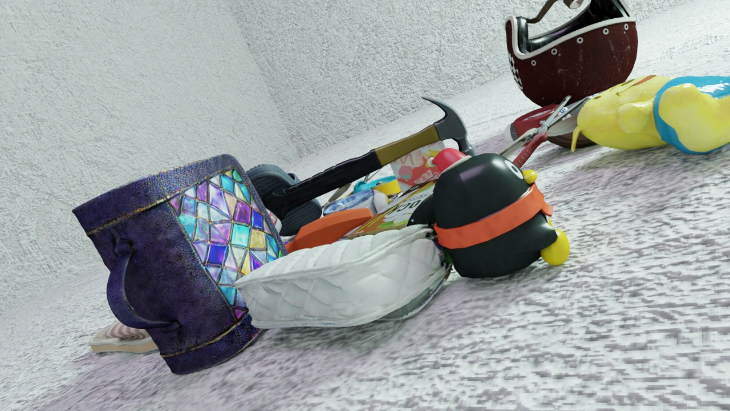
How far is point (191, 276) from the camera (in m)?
0.528
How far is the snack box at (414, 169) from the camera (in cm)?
85.8
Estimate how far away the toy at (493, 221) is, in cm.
45.2
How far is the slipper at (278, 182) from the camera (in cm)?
92.3
